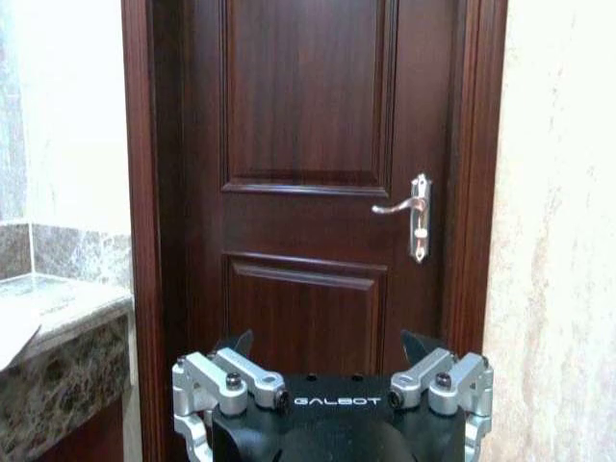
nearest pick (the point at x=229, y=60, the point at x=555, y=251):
point at x=555, y=251
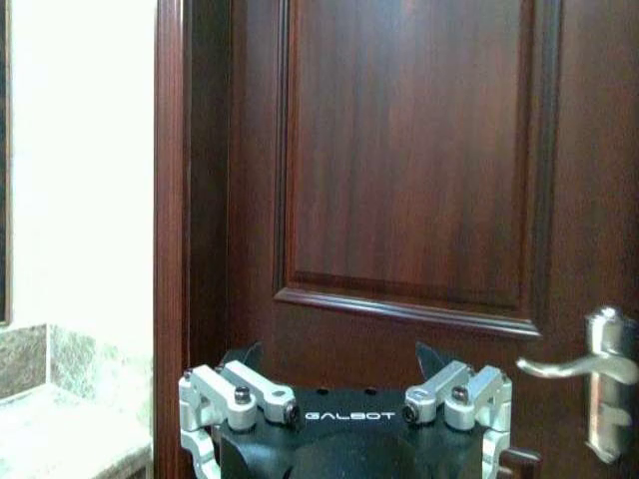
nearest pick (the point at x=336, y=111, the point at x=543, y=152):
point at x=543, y=152
